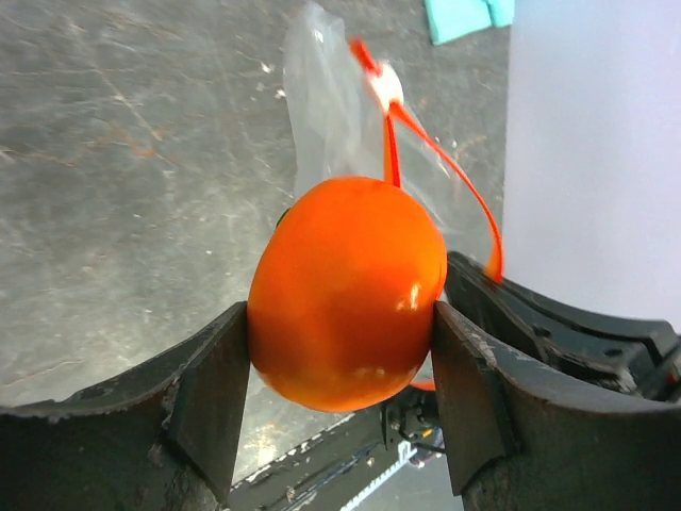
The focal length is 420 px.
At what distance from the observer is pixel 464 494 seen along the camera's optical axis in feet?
0.34

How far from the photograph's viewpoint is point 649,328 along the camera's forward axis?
190 mm

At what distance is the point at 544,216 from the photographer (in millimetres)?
734

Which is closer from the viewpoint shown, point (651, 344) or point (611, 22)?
point (651, 344)

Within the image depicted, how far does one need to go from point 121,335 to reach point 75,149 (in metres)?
0.13

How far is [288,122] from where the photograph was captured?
379 millimetres

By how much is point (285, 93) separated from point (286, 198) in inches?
3.71

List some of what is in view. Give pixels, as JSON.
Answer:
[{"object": "clear zip-top bag", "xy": [331, 118]}]

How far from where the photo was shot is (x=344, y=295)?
12.0 centimetres

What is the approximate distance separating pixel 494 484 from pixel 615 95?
74.1 centimetres

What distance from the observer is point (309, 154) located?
397mm

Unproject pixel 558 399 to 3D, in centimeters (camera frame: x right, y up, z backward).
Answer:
(3.3, -2.3, -6.4)

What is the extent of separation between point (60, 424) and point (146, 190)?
278mm

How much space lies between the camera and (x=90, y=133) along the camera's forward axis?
0.869ft

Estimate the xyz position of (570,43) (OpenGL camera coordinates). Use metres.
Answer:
(0.365, 0.345, -0.670)

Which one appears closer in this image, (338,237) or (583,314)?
(338,237)

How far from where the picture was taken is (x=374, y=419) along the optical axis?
52.5 cm

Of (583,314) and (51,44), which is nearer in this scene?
(583,314)
